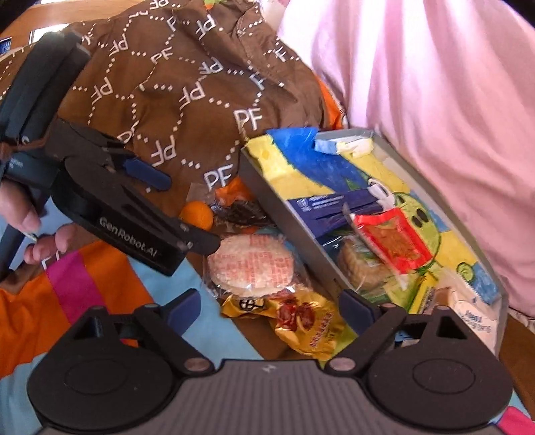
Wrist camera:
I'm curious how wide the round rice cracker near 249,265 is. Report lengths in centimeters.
7.1 centimeters
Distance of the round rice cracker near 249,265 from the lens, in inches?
7.7 inches
